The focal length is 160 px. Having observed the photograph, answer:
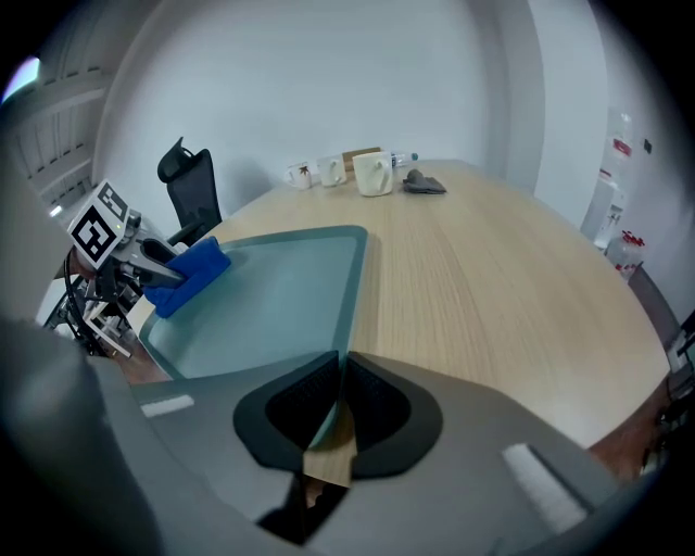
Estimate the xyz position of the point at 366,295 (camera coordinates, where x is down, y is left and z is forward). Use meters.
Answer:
(0.021, -0.018, 0.149)

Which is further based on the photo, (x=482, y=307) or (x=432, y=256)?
(x=432, y=256)

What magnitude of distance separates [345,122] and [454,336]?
0.953m

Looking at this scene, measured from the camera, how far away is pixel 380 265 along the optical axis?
0.579 ft

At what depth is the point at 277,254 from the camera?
0.784ft

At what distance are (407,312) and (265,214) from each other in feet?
1.543

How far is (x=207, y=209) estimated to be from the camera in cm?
66.2

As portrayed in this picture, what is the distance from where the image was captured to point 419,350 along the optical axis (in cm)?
10.3

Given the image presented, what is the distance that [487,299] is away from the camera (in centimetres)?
11.6

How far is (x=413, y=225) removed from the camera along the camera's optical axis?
22.4 centimetres

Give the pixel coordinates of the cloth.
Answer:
[187,274]

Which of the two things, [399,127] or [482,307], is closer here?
[482,307]

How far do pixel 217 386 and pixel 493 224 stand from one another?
397 mm

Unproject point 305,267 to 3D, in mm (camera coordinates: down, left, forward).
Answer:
(-8, 52, 200)

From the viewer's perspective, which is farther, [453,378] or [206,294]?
[206,294]

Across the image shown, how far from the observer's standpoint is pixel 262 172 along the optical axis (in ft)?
2.795

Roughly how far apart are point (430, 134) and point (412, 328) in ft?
3.045

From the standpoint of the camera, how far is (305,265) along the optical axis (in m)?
0.203
